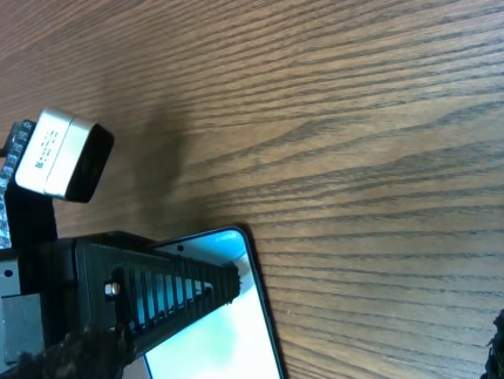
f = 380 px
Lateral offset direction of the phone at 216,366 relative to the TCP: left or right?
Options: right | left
left
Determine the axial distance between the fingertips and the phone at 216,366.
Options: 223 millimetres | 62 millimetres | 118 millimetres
118 millimetres
